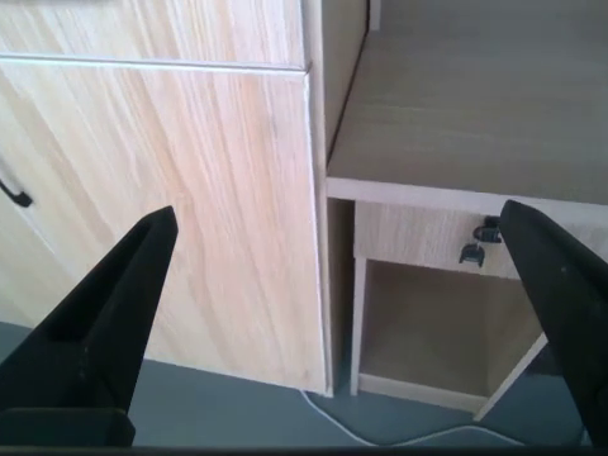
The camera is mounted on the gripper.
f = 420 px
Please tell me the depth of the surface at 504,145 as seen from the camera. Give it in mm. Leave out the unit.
439

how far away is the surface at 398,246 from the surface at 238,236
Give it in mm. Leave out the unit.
203

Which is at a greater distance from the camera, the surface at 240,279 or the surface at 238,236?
surface at 240,279

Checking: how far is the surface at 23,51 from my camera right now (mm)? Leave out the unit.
403

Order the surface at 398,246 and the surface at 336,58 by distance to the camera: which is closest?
surface at 336,58

